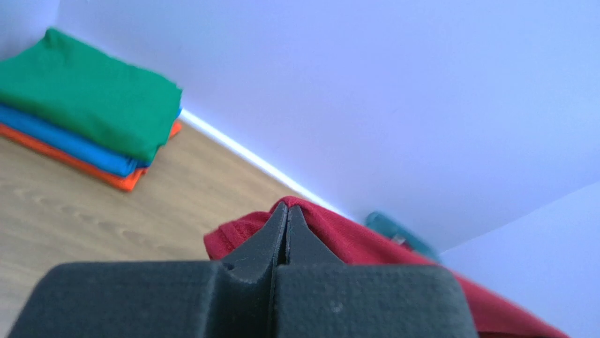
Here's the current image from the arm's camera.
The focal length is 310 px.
### Could you estimate how far the spot at (x=294, y=181) is from the camera in millimetres? Leave out the unit.
845

### I want to know how far the spot at (x=42, y=43) is from the camera. Measure in millimetres. Leave out the unit.
483

### Depth reading at the spot at (x=468, y=177) in millimetres? Leave out the unit.
808

